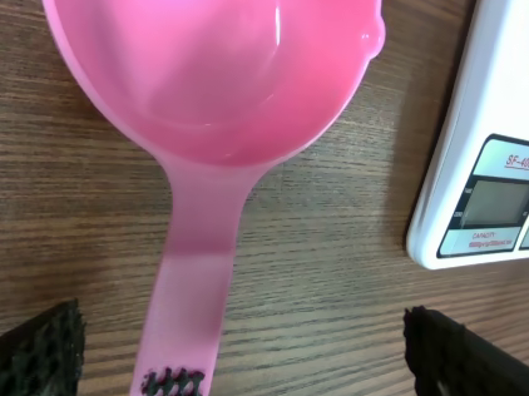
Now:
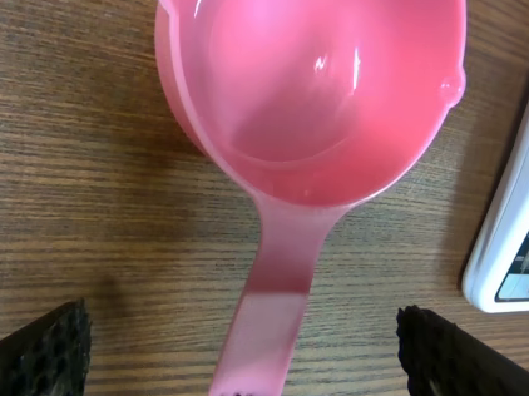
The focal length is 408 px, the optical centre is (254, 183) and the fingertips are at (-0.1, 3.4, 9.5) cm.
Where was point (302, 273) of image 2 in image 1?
[223, 239]
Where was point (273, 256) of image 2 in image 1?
[189, 222]
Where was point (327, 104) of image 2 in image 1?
[250, 62]
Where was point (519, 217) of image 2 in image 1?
[456, 173]
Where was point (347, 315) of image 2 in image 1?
[292, 281]
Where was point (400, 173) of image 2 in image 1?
[324, 128]
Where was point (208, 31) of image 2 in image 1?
out of view
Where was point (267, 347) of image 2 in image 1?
[193, 318]
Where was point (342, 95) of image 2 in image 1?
[265, 53]
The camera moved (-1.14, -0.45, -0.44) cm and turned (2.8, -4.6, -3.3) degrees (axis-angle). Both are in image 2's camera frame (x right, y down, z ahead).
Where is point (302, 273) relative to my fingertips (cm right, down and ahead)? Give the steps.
In image 1: (223, 239)
Lens distortion: small
Corrected for the turn = (223, 239) rotated by (-2.8, 4.6, 3.3) degrees = (252, 258)
Parallax in x = 252 - 302 = -50 px
Pixels from centre = 252 - 254 = -2 px
Depth = (focal length * move right - pixels from centre * move ahead) / parallax = (408 * (-1.14) - (-2) * (-0.44)) / (-50) = (-465.12 - 0.88) / (-50) = -466 / (-50) = 9.3 cm
Right of the camera = (x - centre x) * depth / focal length = (302 - 254) * 9.3 / 408 = 1.1 cm
Down from the camera = (y - centre y) * depth / focal length = (273 - 183) * 9.3 / 408 = 2.1 cm
Offset = (right, down, depth) - fingertips = (1.1, 2.1, 9.3) - (-0.1, 3.4, 9.5) = (1.2, -1.3, -0.2) cm
Between the fingers? maybe
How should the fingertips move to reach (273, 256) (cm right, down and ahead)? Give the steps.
In image 1: (189, 222)
Lens distortion: small
Corrected for the turn = (189, 222) rotated by (-2.8, 4.6, 3.3) degrees = (219, 239)
Parallax in x = 219 - 273 = -54 px
Pixels from centre = 219 - 254 = -35 px
Depth = (focal length * move right - pixels from centre * move ahead) / parallax = (408 * (-1.14) - (-35) * (-0.44)) / (-54) = (-465.12 - 15.4) / (-54) = -480.52 / (-54) = 8.9 cm
Right of the camera = (x - centre x) * depth / focal length = (273 - 254) * 8.9 / 408 = 0.4 cm
Down from the camera = (y - centre y) * depth / focal length = (256 - 183) * 8.9 / 408 = 1.6 cm
Offset = (right, down, depth) - fingertips = (0.4, 1.6, 8.9) - (-0.1, 3.4, 9.5) = (0.5, -1.8, -0.6) cm
Between the fingers? no
